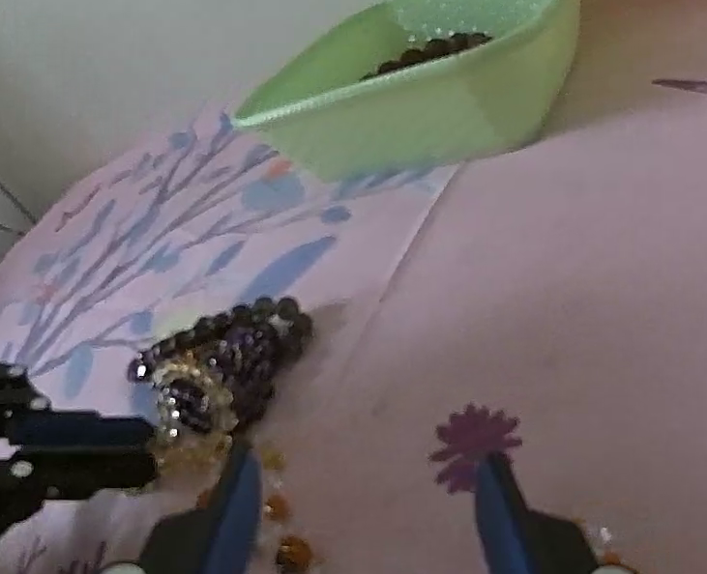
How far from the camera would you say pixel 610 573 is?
0.244 ft

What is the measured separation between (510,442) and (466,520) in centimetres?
2.4

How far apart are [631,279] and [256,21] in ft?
1.268

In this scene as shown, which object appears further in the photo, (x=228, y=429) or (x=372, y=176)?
(x=372, y=176)

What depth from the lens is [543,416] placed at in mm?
148

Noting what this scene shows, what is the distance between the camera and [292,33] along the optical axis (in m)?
0.442

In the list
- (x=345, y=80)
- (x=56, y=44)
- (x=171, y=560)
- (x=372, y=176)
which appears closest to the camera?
(x=171, y=560)

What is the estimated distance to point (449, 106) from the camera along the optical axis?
0.238 m

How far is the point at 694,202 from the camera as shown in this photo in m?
0.173

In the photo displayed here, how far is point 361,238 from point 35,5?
491 mm

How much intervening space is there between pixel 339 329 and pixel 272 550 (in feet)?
0.285

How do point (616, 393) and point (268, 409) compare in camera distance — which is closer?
point (616, 393)

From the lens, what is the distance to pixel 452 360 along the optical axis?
179 mm

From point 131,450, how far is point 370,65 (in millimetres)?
294

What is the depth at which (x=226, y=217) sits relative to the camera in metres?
0.356

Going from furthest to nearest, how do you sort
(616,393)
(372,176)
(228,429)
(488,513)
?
(372,176) → (228,429) → (616,393) → (488,513)

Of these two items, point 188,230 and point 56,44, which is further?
point 56,44

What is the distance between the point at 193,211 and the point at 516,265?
0.862ft

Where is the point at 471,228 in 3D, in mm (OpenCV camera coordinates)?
(45, -23, 223)

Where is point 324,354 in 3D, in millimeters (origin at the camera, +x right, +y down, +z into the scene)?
(-10, 24, 213)

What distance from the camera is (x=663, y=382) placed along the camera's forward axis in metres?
0.135

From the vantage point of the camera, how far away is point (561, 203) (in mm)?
208

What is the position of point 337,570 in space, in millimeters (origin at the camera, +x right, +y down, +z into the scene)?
(-5, 75, 144)
